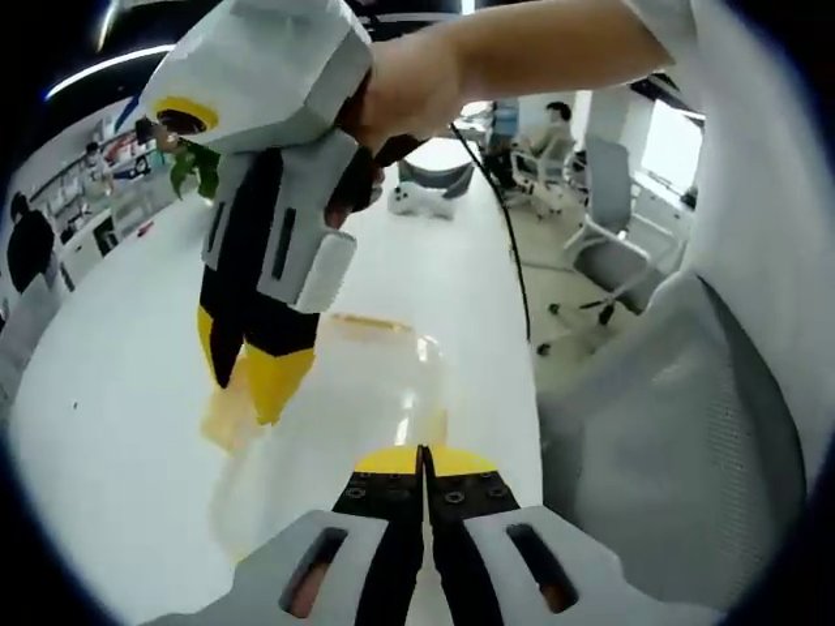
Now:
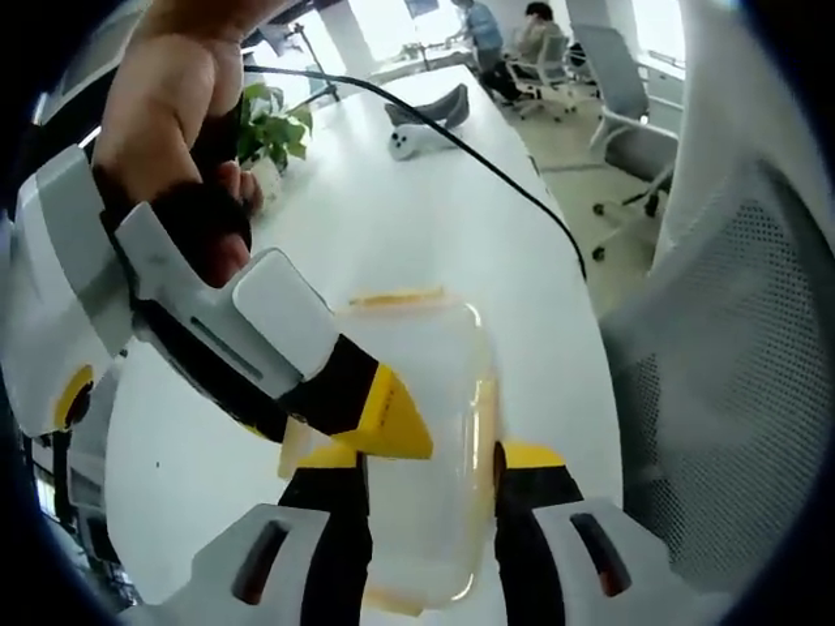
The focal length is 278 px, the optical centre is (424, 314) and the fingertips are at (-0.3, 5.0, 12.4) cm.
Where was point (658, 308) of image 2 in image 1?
[595, 385]
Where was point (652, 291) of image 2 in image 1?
[590, 372]
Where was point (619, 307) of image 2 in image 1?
[554, 390]
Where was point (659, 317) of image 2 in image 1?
[595, 393]
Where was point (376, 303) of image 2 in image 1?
[355, 321]
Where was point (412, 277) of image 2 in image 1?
[386, 310]
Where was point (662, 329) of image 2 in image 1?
[593, 404]
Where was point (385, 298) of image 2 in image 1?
[364, 319]
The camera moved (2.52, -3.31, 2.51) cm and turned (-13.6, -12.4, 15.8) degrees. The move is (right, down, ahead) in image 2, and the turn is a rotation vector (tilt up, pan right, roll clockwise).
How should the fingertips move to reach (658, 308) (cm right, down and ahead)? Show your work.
Same point in image 1: (595, 385)
Lens distortion: too large to triangulate
Depth by eye ≈ 13.9 cm
Right of the camera ≈ 15.9 cm
Down from the camera ≈ -0.4 cm
Offset = (right, down, depth) − fingertips = (15.9, -0.4, 13.9) − (-0.3, 5.0, 12.4) = (16.2, -5.4, 1.5) cm
Between the fingers? no
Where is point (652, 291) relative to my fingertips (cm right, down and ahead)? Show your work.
Same point in image 1: (590, 372)
Lens distortion: too large to triangulate
Depth by eye ≈ 14.4 cm
Right of the camera ≈ 15.9 cm
Down from the camera ≈ -1.6 cm
Offset = (right, down, depth) − fingertips = (15.9, -1.6, 14.4) − (-0.3, 5.0, 12.4) = (16.2, -6.6, 2.0) cm
Between the fingers? no
